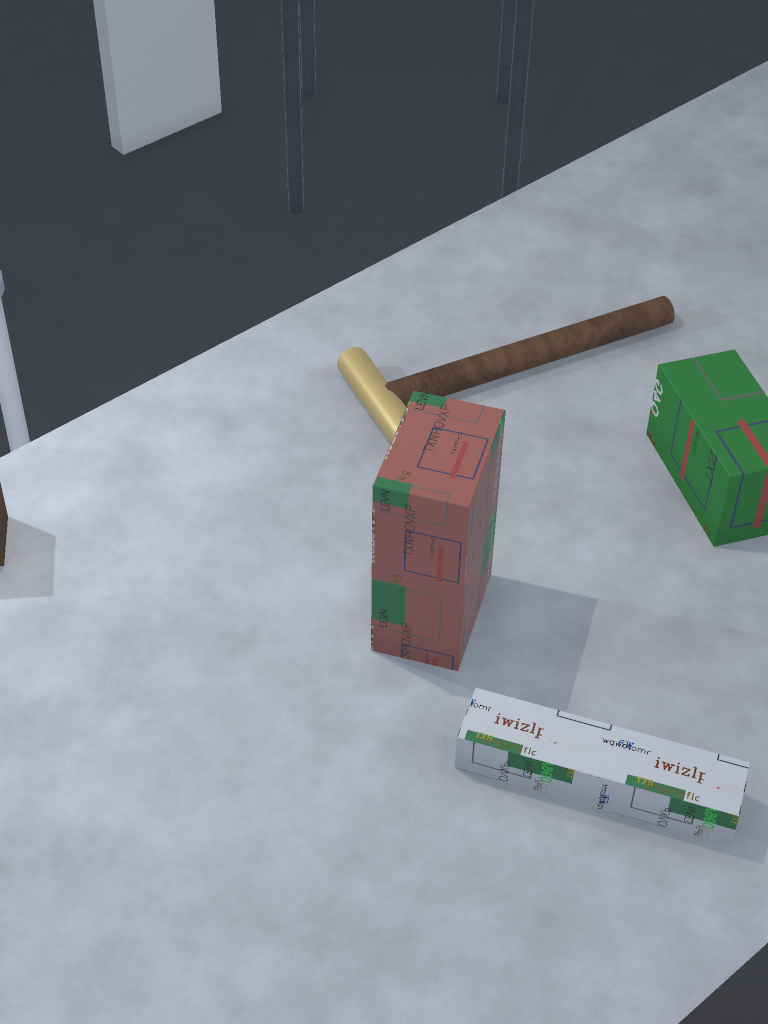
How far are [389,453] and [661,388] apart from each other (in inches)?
11.87

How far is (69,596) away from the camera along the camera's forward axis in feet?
3.850

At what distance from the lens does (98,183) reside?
116.41 inches

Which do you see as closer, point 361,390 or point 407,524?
point 407,524

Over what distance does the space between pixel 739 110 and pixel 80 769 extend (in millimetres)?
980

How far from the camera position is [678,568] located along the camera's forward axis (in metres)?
1.199

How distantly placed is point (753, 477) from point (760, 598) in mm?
89

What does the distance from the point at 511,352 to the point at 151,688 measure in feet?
1.391

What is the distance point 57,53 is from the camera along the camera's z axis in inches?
128.71

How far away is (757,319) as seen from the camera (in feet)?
4.601

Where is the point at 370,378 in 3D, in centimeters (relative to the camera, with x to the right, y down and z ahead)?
(-1.1, -10.7, 130.3)

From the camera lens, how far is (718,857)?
1028 mm

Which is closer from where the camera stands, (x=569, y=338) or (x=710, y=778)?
(x=710, y=778)

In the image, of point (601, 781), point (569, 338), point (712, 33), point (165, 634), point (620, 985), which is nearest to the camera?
point (620, 985)

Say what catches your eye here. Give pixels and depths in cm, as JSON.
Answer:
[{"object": "hammer", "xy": [493, 361], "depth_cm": 132.4}]

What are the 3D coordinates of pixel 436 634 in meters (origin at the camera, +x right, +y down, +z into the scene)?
(0.036, 0.084, 1.107)

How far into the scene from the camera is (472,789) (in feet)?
3.483

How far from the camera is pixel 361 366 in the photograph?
1313mm
